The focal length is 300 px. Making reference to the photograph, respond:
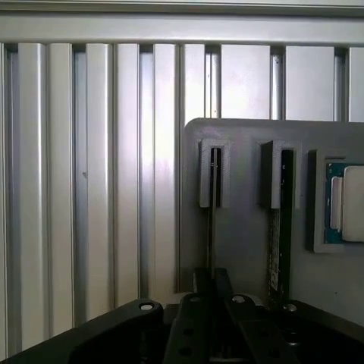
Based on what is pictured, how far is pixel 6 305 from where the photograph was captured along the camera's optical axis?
0.179 metres

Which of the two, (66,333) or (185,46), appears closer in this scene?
(66,333)

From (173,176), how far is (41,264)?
95 millimetres

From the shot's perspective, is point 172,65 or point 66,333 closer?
point 66,333

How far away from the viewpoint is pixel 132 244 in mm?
180

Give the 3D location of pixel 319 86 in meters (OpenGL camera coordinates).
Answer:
(0.084, 0.059, -0.180)

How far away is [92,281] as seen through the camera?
18.0cm

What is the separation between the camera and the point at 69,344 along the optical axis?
0.078m

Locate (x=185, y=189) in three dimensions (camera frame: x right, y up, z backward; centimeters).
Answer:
(0.2, -0.4, -17.6)

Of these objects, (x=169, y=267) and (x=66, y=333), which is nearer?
(x=66, y=333)

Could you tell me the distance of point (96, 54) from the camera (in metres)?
0.179

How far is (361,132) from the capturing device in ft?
0.572

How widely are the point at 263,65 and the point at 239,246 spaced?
109 millimetres

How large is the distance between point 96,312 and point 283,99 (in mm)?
172

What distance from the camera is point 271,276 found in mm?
170

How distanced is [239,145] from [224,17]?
79 mm

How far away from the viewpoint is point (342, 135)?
0.174 m
